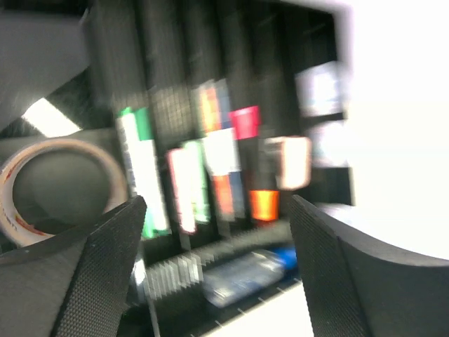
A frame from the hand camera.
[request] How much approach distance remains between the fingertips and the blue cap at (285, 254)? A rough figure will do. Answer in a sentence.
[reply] It's 7 centimeters.
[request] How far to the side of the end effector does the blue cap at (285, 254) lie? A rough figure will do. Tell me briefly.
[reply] 8 centimeters right or so.
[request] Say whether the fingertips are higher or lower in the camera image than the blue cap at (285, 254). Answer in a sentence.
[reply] In the camera image, the fingertips appear higher than the blue cap at (285, 254).
